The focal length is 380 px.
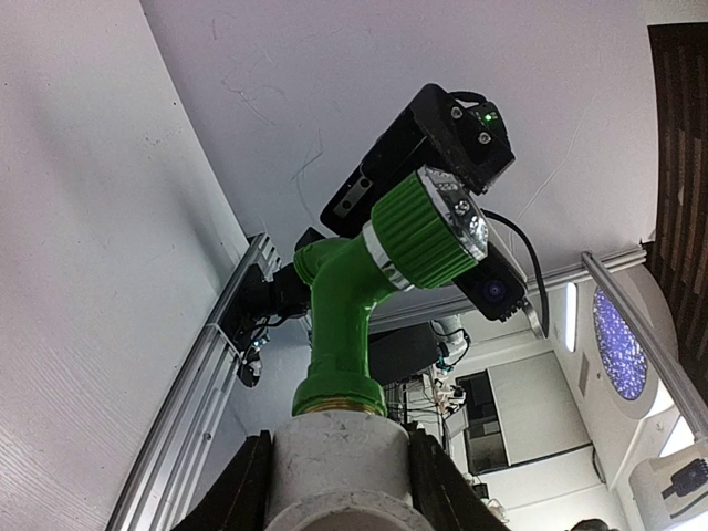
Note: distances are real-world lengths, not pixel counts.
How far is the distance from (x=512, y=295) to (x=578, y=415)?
5.731 m

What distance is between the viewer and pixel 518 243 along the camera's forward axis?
0.786m

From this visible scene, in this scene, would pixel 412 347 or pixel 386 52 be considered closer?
pixel 386 52

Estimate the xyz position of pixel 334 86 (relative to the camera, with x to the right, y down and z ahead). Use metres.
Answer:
(-0.019, -0.321, 0.653)

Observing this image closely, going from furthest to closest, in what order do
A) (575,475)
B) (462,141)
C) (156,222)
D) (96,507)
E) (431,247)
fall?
(575,475) > (156,222) > (96,507) > (462,141) > (431,247)

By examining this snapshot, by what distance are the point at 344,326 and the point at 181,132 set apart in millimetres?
649

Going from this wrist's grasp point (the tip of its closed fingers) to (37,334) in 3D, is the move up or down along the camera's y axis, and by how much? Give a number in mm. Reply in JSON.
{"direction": "down", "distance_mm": 25}

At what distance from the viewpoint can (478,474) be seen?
460.1 centimetres

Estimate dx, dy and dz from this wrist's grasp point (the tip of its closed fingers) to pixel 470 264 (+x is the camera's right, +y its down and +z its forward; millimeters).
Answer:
(39, -50, 19)

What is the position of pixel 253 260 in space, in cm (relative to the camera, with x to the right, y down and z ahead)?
(-18.8, 0.4, 76.4)

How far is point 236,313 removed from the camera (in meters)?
0.643

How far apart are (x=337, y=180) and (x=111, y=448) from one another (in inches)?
24.24

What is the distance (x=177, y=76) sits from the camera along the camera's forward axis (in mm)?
638

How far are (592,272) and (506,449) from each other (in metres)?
5.016

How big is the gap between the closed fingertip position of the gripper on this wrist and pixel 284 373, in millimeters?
730

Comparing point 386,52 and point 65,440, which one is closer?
point 65,440

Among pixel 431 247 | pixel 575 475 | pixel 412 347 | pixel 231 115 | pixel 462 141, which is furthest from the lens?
pixel 575 475

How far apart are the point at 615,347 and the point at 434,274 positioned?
11.945 ft

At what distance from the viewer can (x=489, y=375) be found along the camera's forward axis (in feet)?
18.928

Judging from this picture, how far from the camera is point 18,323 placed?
26.8 centimetres

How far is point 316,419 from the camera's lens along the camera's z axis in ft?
0.270

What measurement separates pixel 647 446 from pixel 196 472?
4257 millimetres

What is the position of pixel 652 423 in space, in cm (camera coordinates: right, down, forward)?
(295.4, 158.0, 253.5)

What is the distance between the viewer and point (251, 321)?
2.202 ft

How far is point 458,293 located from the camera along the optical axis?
861 mm

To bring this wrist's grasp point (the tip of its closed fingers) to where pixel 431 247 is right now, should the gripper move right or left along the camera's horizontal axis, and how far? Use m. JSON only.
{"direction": "right", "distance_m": 0.025}

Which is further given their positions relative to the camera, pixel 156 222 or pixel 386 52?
pixel 386 52
